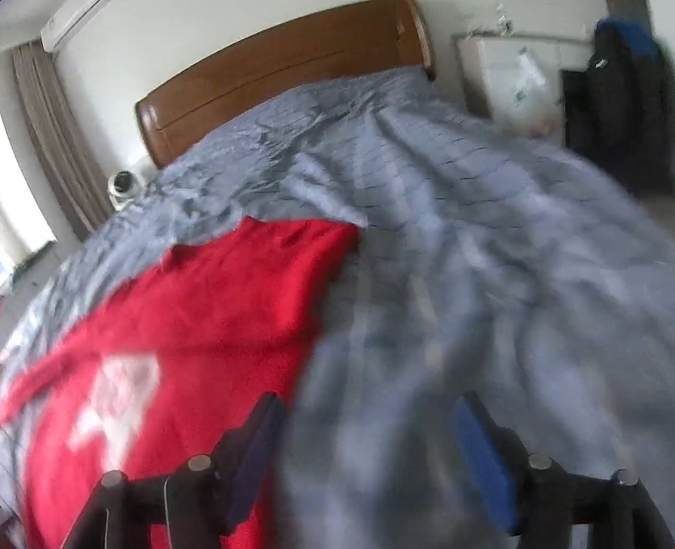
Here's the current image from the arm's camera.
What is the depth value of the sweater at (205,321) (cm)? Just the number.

26.1

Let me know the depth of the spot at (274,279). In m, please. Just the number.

0.283

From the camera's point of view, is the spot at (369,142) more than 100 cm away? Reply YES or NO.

NO

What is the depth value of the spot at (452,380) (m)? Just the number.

0.158

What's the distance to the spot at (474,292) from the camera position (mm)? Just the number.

204

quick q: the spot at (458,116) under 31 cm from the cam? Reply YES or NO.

NO

